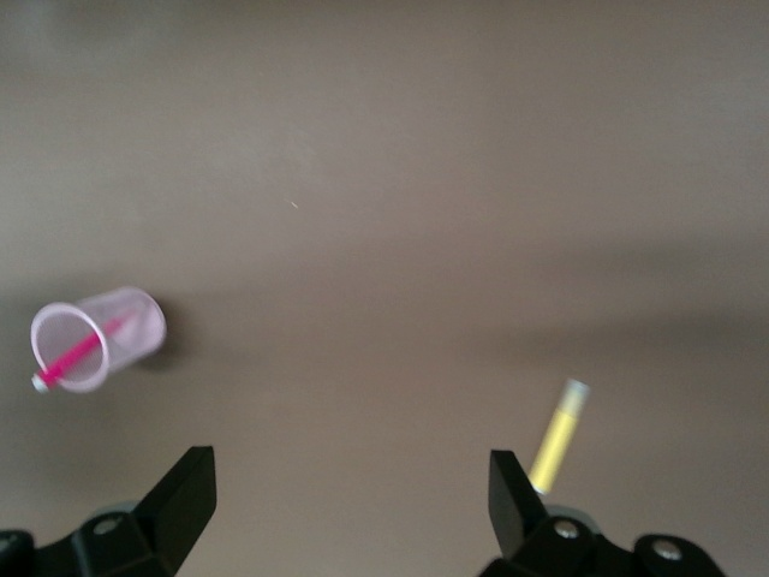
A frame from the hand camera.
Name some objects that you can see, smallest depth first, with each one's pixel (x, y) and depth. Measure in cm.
- pink marker: [43, 380], 47.3 cm
- yellow marker: [559, 434], 49.4 cm
- clear plastic cup: [76, 346], 49.7 cm

